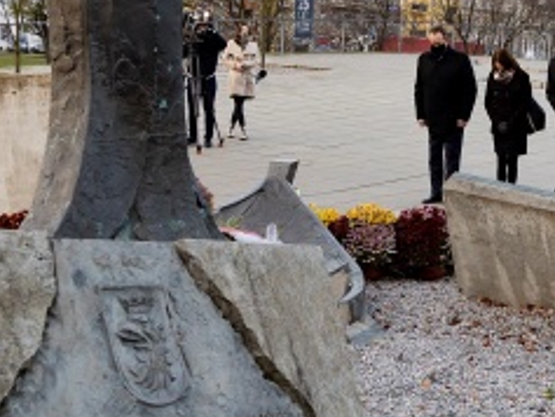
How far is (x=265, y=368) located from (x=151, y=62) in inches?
55.7

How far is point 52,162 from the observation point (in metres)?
4.24

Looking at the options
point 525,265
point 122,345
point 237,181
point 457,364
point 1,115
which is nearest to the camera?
point 122,345

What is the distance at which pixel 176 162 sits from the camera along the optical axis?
4.42m

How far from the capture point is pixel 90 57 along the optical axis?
4.19 metres

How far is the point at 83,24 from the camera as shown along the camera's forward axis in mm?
4190

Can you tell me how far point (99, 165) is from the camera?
4.17 metres

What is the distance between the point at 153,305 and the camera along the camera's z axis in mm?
3321

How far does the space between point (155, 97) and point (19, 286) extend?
1.51m

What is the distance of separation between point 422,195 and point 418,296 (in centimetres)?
489

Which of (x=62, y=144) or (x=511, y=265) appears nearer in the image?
(x=62, y=144)

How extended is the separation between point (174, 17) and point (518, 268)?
320 centimetres

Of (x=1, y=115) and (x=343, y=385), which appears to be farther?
(x=1, y=115)

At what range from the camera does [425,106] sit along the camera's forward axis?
1063 centimetres

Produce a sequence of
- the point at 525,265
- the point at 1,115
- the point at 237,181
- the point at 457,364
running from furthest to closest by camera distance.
the point at 237,181
the point at 1,115
the point at 525,265
the point at 457,364

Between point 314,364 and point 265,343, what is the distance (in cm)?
30

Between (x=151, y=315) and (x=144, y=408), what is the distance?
0.29 meters

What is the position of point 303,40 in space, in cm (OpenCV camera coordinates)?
(167, -1060, 6579)

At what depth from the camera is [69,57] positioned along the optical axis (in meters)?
4.26

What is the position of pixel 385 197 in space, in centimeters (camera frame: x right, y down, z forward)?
(123, -12, 1173)

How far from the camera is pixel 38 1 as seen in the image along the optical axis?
1501 inches

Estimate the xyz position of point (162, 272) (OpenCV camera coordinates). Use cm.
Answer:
(-36, 21, 341)

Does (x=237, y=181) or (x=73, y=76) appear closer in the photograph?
(x=73, y=76)
